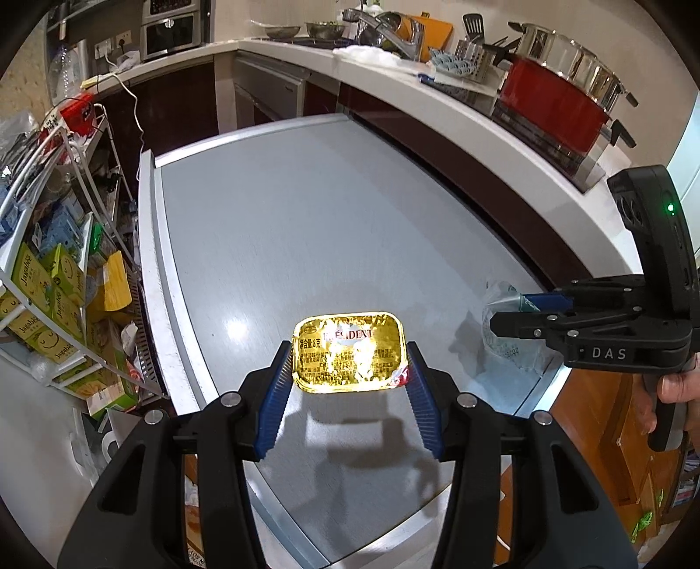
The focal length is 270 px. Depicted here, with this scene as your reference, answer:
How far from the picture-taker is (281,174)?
314 mm

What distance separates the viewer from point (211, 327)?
7.63 inches

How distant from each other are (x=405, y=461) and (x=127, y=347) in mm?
788

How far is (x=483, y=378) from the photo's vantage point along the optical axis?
20.0cm

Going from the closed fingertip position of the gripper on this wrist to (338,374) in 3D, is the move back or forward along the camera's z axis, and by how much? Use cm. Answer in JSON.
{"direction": "back", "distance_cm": 2.4}

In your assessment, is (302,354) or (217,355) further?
(217,355)

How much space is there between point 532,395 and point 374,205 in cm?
26.6

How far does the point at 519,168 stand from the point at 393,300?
0.654 ft

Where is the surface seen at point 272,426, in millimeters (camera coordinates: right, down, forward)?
(-24, 46, 76)

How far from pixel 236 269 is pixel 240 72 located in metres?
1.074

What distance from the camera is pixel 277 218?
0.269 metres

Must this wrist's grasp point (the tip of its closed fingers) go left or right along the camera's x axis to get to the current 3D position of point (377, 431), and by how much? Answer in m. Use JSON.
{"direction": "right", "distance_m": 0.022}

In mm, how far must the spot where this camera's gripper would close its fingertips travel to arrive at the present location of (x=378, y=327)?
27

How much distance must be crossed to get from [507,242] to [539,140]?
173 mm

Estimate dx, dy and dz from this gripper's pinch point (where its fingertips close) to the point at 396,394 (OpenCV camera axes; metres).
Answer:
(0.037, 0.046, 0.056)

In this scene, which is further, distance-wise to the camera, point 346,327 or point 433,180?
point 433,180

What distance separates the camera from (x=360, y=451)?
16.0 centimetres

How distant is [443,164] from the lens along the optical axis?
0.321m

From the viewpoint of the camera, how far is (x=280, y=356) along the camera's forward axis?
103 millimetres

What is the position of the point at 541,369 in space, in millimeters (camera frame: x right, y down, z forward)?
(198, 85, 211)

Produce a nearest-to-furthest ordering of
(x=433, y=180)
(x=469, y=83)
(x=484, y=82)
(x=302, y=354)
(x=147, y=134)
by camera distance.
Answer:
(x=302, y=354)
(x=433, y=180)
(x=469, y=83)
(x=484, y=82)
(x=147, y=134)

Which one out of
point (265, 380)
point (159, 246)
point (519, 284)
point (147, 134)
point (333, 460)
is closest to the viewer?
point (265, 380)

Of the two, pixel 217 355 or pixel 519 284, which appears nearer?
pixel 217 355

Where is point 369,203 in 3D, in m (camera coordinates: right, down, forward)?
(0.026, -0.096, 0.303)

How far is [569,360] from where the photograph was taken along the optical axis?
101 millimetres

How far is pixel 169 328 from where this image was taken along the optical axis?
168 mm

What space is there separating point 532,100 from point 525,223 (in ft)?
0.742
